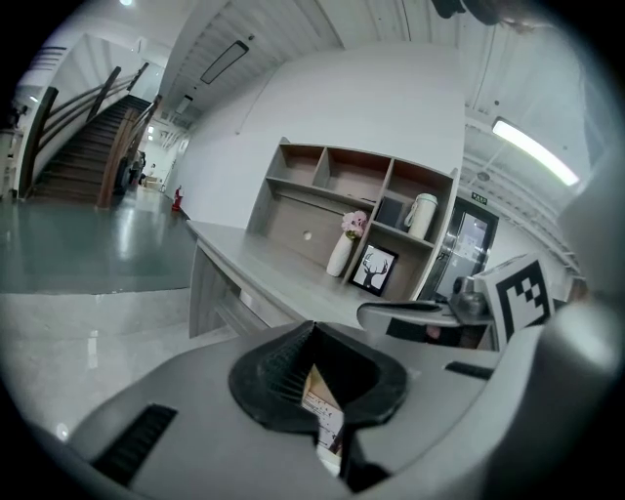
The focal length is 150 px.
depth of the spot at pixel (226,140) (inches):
56.6
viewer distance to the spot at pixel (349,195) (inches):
22.1
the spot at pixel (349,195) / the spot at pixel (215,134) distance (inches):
96.8
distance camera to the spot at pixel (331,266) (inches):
25.3
